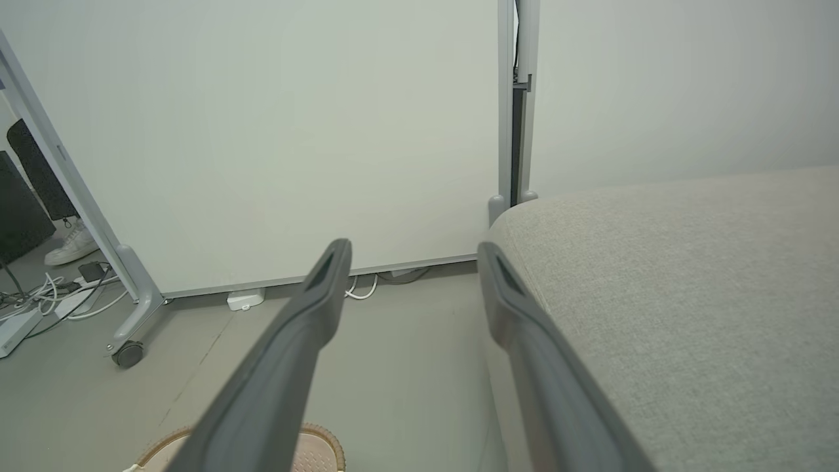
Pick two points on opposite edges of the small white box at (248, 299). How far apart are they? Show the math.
Physical size ~ 9.6 cm
Endpoints: (227, 302), (263, 298)
Size in pixels = sqrt((263 - 227)**2 + (302 - 298)**2) = 36 px
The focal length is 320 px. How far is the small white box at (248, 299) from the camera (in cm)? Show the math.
Depth = focal length * physical size / size in pixels = 320 * 9.6 / 36 = 85.3 cm
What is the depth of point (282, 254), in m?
0.822
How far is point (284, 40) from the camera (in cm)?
58.8
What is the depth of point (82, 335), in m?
0.869
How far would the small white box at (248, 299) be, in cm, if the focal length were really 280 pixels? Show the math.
Depth = focal length * physical size / size in pixels = 280 * 9.6 / 36 = 74.7 cm
